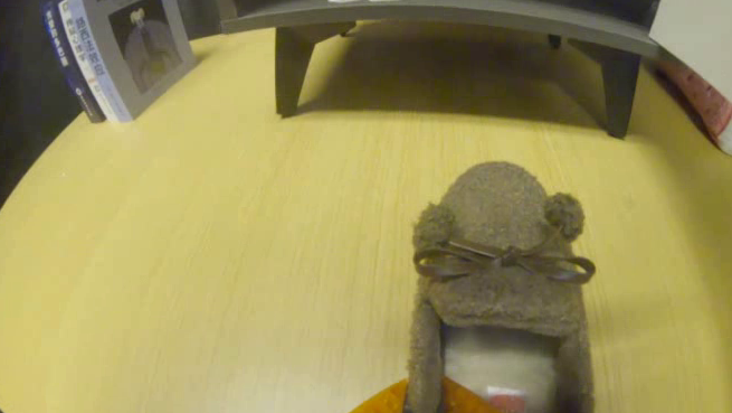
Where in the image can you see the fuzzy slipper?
[501, 275]

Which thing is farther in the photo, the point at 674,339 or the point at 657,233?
the point at 657,233

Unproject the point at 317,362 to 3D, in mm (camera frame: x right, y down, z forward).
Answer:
(-30, 98, 187)

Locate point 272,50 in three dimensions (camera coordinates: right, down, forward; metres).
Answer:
(-0.138, -0.249, 0.459)

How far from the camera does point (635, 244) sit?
206 millimetres

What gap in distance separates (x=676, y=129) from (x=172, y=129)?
0.551 meters

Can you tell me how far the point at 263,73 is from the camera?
1.333ft

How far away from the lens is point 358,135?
0.302 metres

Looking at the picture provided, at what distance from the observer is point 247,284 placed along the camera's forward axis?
0.222 metres

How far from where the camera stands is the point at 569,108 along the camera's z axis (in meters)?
0.316

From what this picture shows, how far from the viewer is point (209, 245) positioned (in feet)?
0.802

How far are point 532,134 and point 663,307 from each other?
195 millimetres

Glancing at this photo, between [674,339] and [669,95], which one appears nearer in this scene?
[674,339]

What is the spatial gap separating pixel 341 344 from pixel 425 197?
0.126 metres

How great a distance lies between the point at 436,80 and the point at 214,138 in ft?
0.747

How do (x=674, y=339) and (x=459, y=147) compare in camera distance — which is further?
(x=459, y=147)

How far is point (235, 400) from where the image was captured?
0.174 meters

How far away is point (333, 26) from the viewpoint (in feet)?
0.961
